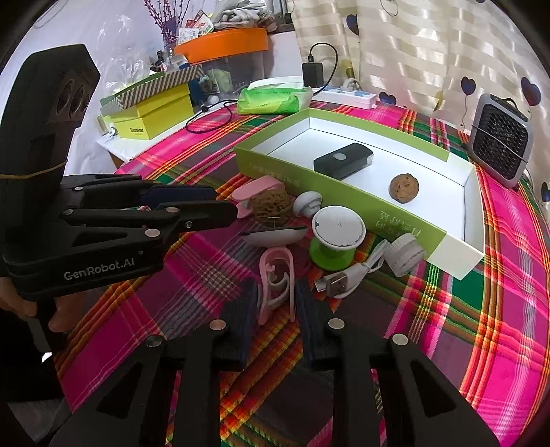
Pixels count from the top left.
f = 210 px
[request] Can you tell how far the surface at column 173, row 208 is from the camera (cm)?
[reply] 10.8 cm.
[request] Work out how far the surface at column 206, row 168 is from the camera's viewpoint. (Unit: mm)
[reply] 252 mm.
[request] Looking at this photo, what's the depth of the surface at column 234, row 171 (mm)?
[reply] 238 mm.
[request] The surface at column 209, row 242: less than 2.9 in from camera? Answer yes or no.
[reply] No.
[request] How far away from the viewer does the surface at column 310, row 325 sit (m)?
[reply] 0.078 m.
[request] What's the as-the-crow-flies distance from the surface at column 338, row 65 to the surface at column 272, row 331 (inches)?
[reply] 22.8 in.
